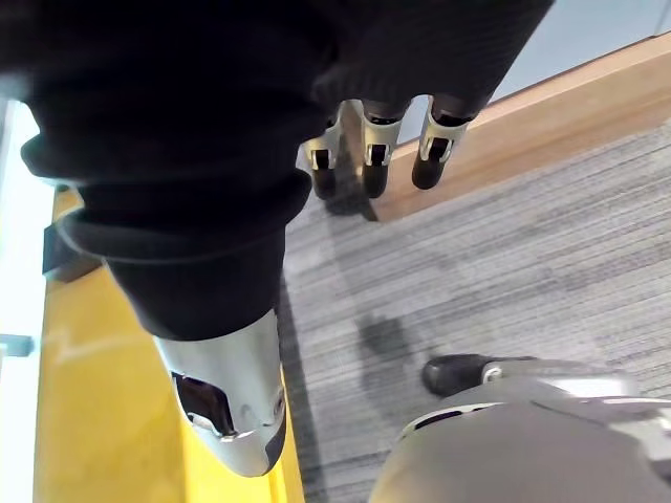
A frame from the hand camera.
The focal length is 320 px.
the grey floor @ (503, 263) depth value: 59.2 cm
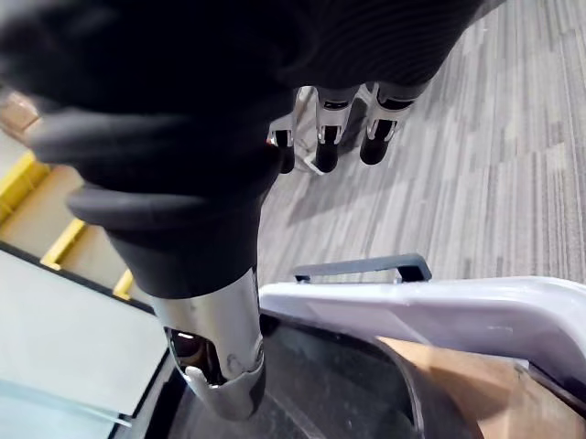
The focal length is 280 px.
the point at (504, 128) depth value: 83.8 cm
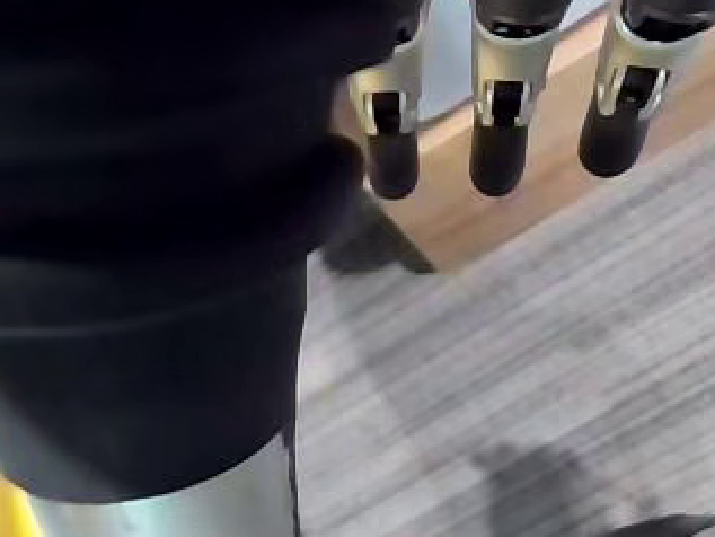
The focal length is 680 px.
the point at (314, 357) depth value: 74.5 cm
